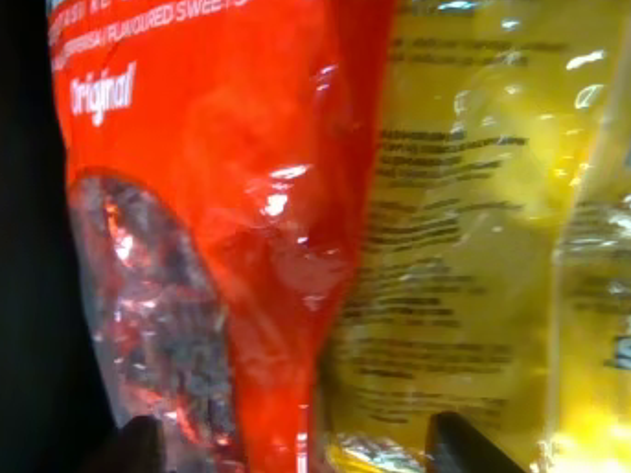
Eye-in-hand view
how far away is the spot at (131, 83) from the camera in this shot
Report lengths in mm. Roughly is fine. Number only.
99
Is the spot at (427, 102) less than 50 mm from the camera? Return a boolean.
false
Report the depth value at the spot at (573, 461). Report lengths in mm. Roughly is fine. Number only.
102
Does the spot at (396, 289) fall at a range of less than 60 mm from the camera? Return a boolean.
false
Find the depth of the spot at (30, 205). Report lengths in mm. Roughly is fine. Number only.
162
